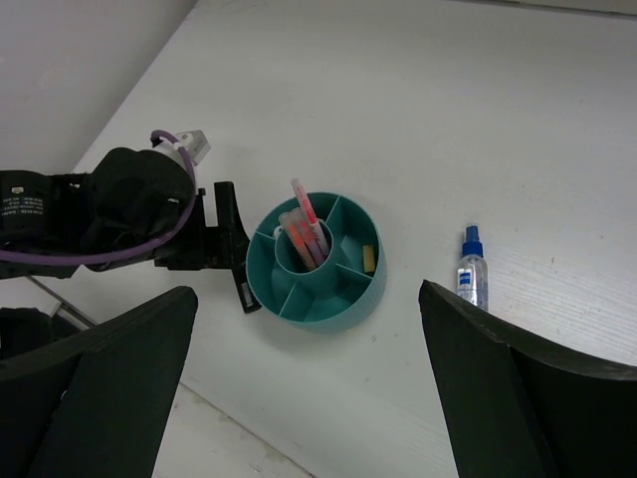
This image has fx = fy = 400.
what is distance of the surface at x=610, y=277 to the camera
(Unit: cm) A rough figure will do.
42 centimetres
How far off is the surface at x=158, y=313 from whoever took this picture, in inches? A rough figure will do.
5 inches
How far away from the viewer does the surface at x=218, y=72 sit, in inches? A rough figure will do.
28 inches
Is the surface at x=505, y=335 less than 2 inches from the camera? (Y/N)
N
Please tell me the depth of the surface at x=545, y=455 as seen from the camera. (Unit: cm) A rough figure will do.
7 centimetres
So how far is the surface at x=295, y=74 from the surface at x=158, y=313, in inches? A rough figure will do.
24 inches
